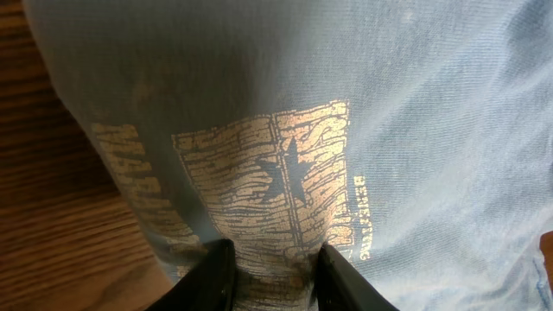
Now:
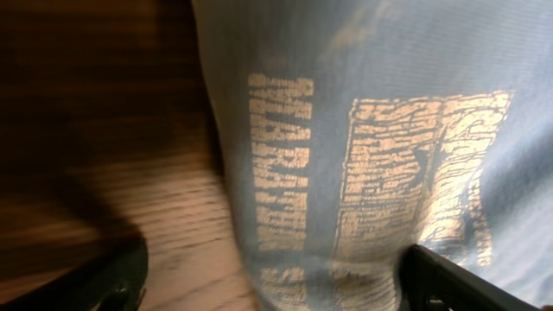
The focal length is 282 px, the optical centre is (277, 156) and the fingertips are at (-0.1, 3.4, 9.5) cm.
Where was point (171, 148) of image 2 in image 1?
[100, 177]
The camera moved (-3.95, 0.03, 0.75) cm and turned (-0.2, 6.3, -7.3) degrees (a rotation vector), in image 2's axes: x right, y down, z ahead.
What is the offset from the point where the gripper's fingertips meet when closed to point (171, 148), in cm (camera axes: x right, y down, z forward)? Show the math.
Same point in image 1: (100, 177)
Lens distortion: small
With the camera's turn undone = (100, 177) rotated by (0.2, -6.3, 7.3) degrees = (52, 151)
Shift in x = 52 - 171 = -119 px
Pixels from centre = 52 - 277 = -225 px
Depth = (focal length · move right - pixels from centre · move ahead) / shift = (282 · (-3.95) - (-225) · 0.75) / (-119) = (-1113.9 - (-168.75)) / (-119) = -945.15 / (-119) = 7.9 cm
Right of the camera = (x - centre x) · depth / focal length = (171 - 277) · 7.9 / 282 = -3.0 cm
Down from the camera = (y - centre y) · depth / focal length = (148 - 156) · 7.9 / 282 = -0.2 cm
Offset = (right, down, depth) - fingertips = (-3.0, -0.2, 7.9) - (-0.1, 3.4, 9.5) = (-2.9, -3.6, -1.6) cm
Between the fingers? no
